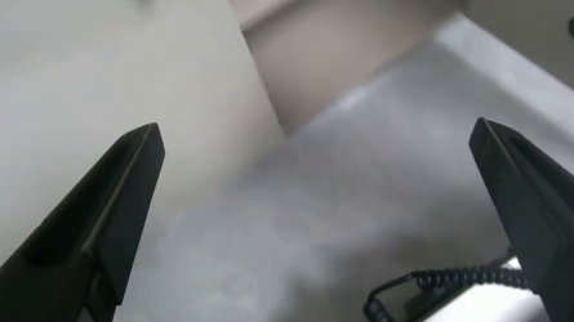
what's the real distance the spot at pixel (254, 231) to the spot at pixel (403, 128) Roughly 13.0 inches in a straight line.
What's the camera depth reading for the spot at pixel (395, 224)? The spot at pixel (395, 224) sits about 29.3 inches away.
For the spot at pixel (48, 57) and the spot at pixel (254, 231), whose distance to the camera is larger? It would be the spot at pixel (254, 231).
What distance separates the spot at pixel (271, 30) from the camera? The depth is 29.1 inches.
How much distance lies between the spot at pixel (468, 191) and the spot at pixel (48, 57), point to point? I get 26.9 inches.
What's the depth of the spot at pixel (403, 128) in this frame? 30.6 inches.
